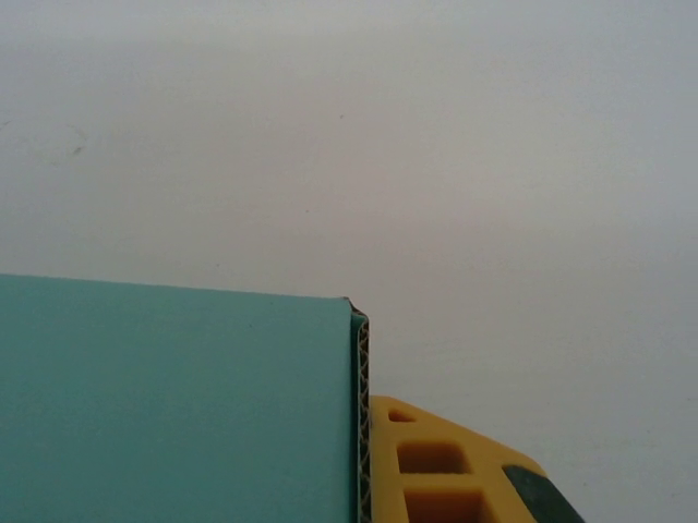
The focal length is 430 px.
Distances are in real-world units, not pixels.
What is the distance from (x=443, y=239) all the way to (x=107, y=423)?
128 mm

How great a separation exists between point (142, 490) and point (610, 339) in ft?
0.511

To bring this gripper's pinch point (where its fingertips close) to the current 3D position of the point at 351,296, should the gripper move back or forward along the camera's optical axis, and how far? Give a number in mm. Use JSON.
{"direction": "forward", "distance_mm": 64}

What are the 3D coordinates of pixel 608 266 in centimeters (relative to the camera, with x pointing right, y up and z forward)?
(10.0, -0.2, 16.4)

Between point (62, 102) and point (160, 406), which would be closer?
point (160, 406)

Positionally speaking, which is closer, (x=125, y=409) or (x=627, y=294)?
(x=125, y=409)

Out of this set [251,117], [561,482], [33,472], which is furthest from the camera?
[251,117]

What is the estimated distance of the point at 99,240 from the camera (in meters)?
0.162

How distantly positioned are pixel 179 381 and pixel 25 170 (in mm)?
153

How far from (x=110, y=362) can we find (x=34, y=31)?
20.4 centimetres

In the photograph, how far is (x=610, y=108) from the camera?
0.628 ft

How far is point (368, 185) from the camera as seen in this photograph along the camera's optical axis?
0.570ft

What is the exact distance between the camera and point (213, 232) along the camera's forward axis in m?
0.165

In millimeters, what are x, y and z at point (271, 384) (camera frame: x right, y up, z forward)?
(-14, -22, 75)

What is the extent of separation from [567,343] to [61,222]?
0.645 ft

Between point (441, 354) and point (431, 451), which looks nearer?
point (431, 451)

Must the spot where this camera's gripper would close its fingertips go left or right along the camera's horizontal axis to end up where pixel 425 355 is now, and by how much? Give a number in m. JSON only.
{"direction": "right", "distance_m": 0.025}

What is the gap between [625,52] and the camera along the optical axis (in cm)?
20.4

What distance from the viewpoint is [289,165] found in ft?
0.578

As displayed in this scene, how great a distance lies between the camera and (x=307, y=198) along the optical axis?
0.171 meters

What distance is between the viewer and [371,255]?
163 mm

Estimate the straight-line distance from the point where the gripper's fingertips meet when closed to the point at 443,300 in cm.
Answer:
7.5

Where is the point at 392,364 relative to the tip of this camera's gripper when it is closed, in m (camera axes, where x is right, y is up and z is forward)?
(0.013, -0.001, 0.056)

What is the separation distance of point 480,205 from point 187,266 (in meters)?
0.117

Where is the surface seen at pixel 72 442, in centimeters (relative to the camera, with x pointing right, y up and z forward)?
(-4.4, -2.9, 6.7)

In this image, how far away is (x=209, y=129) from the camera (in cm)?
18.1

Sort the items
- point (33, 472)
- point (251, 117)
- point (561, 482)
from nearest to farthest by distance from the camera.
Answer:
point (33, 472), point (561, 482), point (251, 117)
